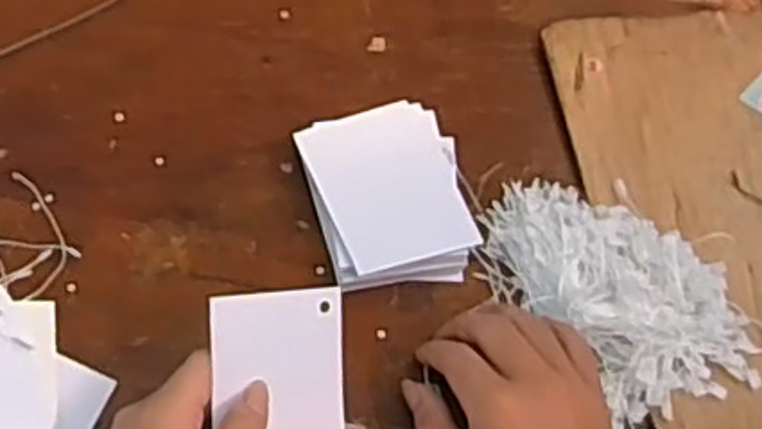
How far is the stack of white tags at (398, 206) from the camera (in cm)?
57.0
